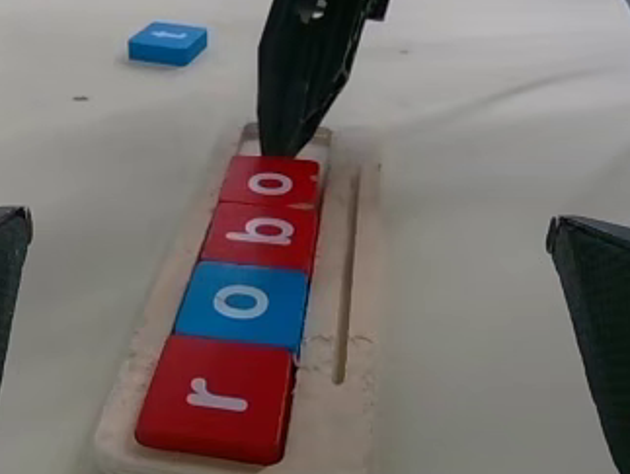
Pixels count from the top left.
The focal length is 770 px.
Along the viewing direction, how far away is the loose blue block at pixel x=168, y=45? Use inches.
approx. 15.5 inches
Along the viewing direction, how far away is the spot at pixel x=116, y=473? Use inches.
approx. 7.2 inches
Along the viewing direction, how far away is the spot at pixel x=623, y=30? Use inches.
approx. 18.7 inches
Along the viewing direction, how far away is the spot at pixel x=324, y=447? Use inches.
approx. 7.5 inches
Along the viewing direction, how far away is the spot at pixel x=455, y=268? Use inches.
approx. 10.3 inches
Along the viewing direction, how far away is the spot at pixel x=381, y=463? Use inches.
approx. 7.7 inches
